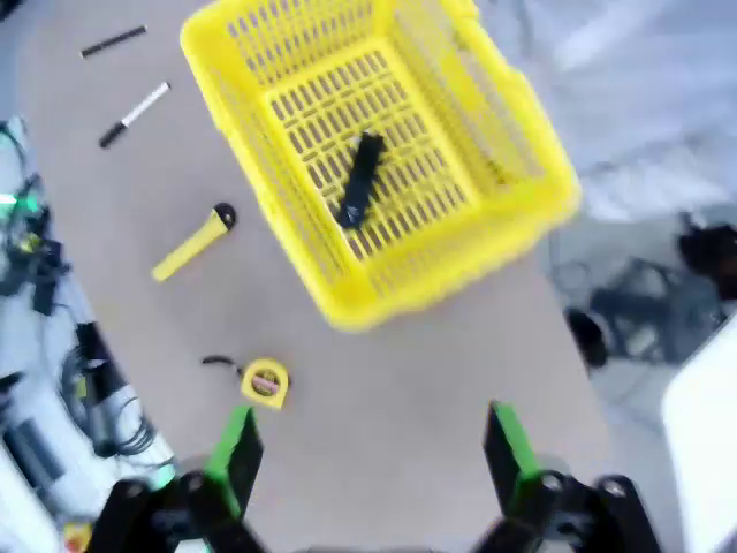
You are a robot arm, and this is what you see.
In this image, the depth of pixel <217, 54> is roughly 37.1 cm.
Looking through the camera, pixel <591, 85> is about 43.7 cm away.
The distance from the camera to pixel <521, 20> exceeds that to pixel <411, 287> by 11.8 cm.
